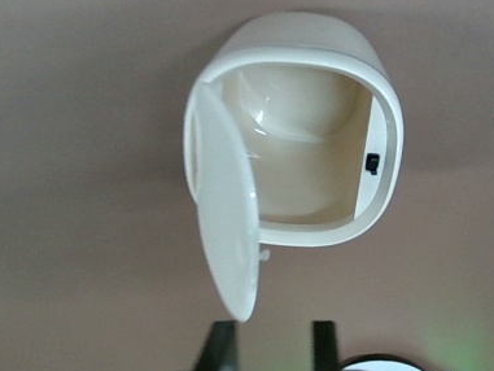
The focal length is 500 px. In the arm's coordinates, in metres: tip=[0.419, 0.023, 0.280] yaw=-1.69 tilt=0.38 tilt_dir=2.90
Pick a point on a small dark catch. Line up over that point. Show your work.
Small dark catch: pixel (371, 164)
Going straight down, the gripper lands at: (313, 57)
Gap right in the image ≈ 0.040 m
Gap up in the image ≈ -0.028 m
Image right, in the arm's axes = (cos(yaw), sin(yaw)) = (cos(-1.69), sin(-1.69)) = (-0.119, -0.993)
Image up, in the arm's axes = (-sin(yaw), cos(yaw)) = (0.993, -0.119)
Move = gap right · image right + gap up · image up = 0.040 · (-0.119, -0.993) + (-0.028) · (0.993, -0.119) = (-0.033, -0.036) m
Goal = tip + move = (0.419, 0.023) + (-0.033, -0.036) = (0.386, -0.013) m
Distance to move = √((-0.033)² + (-0.036)²) = 0.049 m
Lined up to begin with (within 0.02 m)? 0.049 ≥ 0.02, so no
